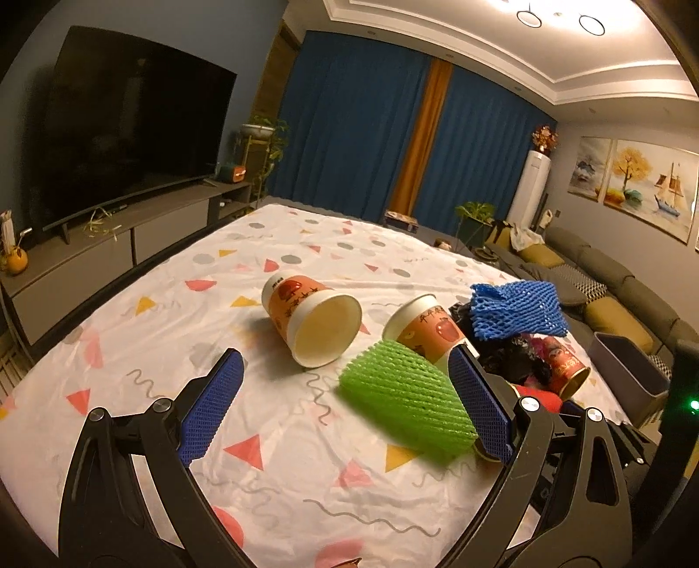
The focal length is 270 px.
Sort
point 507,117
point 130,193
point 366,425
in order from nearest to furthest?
point 366,425, point 130,193, point 507,117

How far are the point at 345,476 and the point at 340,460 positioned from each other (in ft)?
0.043

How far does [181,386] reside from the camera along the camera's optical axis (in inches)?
6.37

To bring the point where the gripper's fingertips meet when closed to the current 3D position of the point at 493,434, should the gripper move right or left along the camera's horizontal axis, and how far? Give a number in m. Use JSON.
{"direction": "right", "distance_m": 0.048}

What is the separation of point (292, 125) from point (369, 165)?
3.647 ft

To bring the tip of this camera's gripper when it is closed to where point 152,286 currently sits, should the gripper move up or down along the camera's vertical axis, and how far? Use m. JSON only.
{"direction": "up", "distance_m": 0.025}

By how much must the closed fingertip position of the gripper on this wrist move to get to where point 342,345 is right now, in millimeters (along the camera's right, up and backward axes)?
(-3, -27, -110)

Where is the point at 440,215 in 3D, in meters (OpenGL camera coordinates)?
(1.211, 0.807, -3.213)

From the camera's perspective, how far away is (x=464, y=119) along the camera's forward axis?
104.42 inches

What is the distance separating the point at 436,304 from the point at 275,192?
3.381 m

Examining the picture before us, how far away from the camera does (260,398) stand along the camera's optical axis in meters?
0.180

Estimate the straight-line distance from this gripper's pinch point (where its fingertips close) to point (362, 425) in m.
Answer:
0.095

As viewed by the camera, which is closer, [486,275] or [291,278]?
[291,278]

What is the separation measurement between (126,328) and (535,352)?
405 millimetres

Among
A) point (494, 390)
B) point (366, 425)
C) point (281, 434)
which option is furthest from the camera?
point (366, 425)

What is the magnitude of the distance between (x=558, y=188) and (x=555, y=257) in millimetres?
1252

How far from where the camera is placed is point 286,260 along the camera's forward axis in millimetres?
396

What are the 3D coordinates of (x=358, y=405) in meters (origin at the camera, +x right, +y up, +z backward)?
(0.010, -0.103, -0.200)

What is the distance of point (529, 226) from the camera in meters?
2.787

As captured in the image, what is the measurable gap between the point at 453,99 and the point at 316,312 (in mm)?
3531

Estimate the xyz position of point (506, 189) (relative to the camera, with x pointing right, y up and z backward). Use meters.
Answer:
(2.136, 1.181, -2.948)

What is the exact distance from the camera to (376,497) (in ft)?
0.422

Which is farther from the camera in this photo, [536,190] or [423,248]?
[536,190]

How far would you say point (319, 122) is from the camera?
2860mm

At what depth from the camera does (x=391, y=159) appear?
298.5cm

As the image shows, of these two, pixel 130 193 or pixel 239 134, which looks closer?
pixel 130 193

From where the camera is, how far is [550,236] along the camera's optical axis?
92.02 inches
